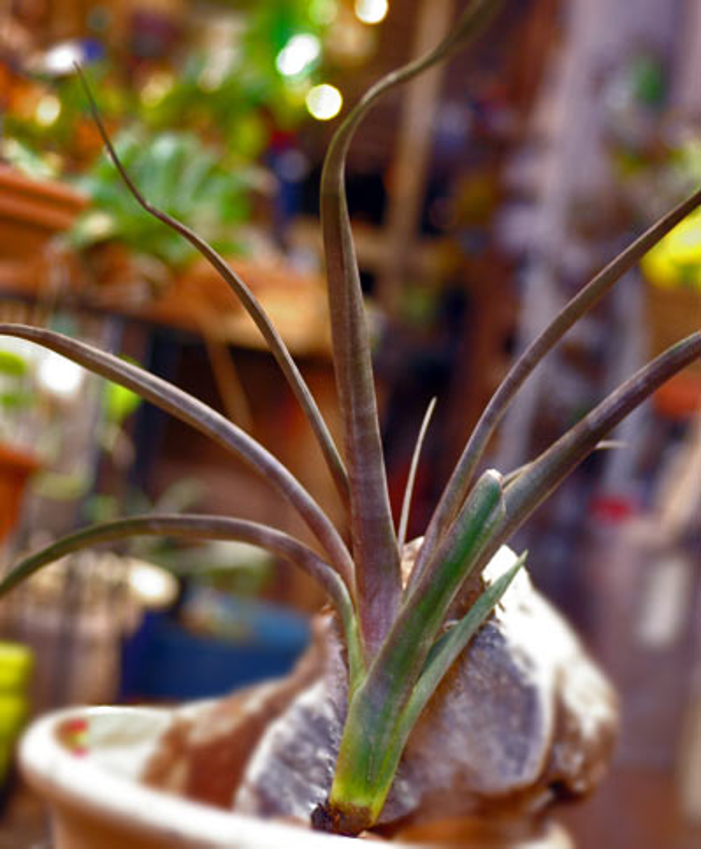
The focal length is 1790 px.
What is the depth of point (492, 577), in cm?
73.9
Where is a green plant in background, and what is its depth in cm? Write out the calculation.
Pixel: (171, 190)
Edges: (81, 215), (248, 192)
Size in the image = √((248 − 81)² + (215 − 192)²) = 169 px
Physical size ≈ 17.0 cm
Distance = focal length × physical size / size in the image = 1790 × 17.0 / 169 = 180.1 cm
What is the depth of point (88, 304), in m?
1.896
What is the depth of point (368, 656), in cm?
72.2
